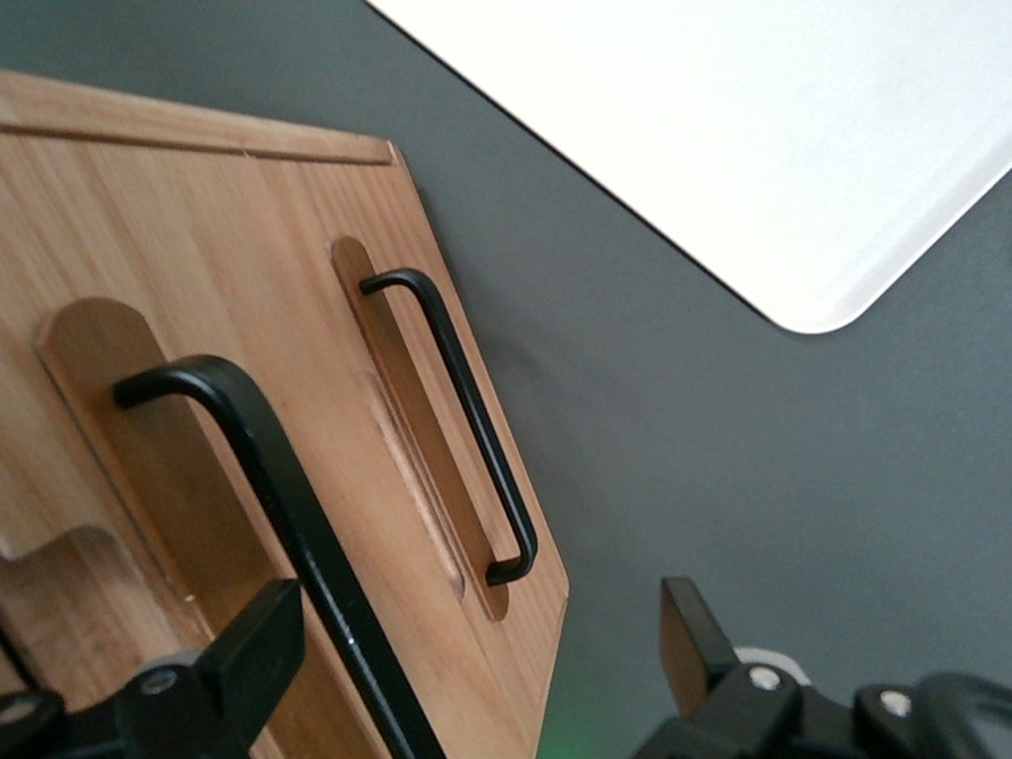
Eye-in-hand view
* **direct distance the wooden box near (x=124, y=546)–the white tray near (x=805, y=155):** 365 mm
